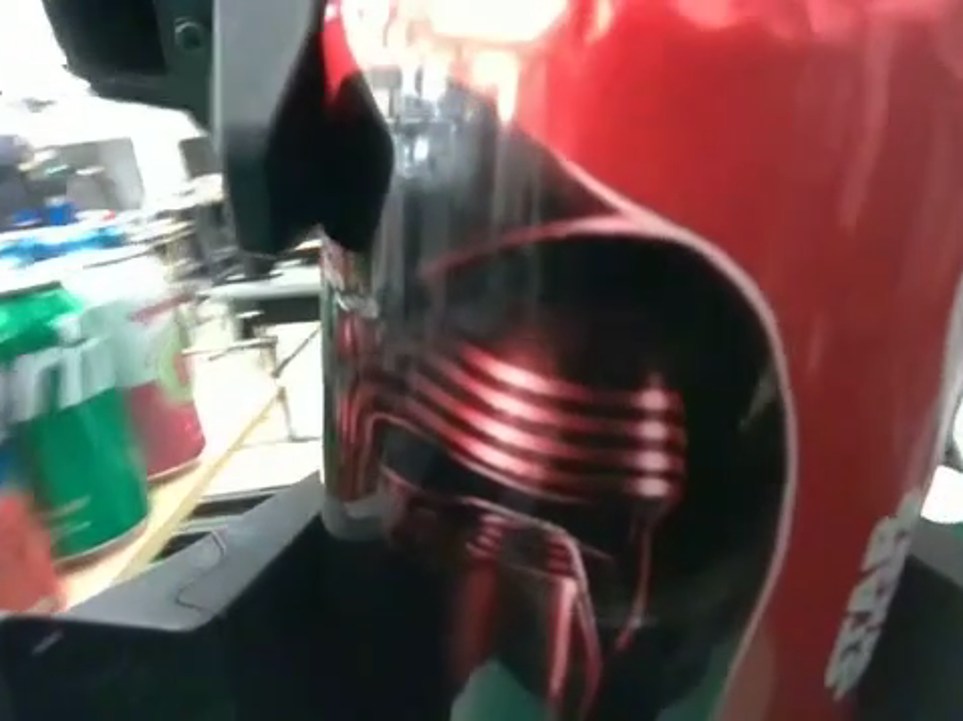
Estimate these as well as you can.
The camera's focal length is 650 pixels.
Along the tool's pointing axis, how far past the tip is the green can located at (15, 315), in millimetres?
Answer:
Around 141 mm to go.
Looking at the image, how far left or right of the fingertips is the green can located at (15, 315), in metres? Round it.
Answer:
About 0.20 m left, I think.
